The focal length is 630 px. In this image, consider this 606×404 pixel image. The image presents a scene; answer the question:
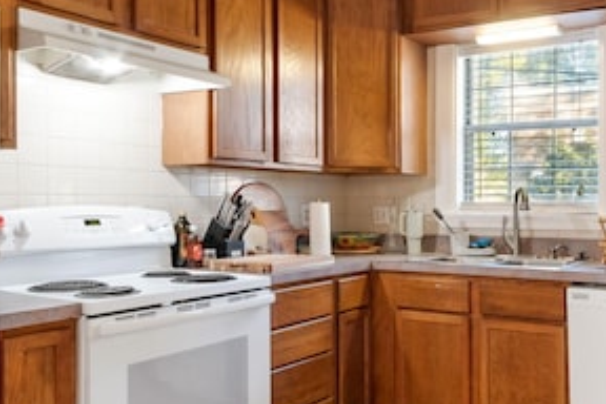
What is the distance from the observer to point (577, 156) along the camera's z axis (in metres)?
3.09

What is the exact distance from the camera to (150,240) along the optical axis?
281 centimetres

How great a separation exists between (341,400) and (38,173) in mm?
1559

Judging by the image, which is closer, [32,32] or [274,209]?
[32,32]

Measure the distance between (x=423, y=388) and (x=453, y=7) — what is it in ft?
6.19

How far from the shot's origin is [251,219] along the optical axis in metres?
3.19

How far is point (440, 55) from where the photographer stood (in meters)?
3.55

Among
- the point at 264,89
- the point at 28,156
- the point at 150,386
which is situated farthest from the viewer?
the point at 264,89

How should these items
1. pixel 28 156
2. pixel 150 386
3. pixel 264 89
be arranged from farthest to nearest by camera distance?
pixel 264 89
pixel 28 156
pixel 150 386

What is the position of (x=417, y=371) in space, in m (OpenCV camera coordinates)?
(0.55, 0.80, 2.92)

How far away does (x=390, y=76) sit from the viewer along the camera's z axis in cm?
337

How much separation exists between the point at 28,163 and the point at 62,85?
0.33 meters

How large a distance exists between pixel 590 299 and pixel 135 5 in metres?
2.10

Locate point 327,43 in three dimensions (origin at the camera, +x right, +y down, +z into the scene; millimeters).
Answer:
(147, -832, 3351)

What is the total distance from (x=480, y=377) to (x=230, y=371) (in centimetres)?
110

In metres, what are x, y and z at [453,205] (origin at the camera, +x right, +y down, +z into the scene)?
(0.86, 0.02, 3.48)

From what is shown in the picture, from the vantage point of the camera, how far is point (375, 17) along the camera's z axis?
3343 millimetres

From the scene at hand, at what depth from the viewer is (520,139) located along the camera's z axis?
10.8 feet

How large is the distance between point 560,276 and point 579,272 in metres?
0.08

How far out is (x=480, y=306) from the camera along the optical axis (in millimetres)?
2702

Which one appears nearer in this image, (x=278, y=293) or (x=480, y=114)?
(x=278, y=293)

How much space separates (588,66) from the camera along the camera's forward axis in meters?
3.07
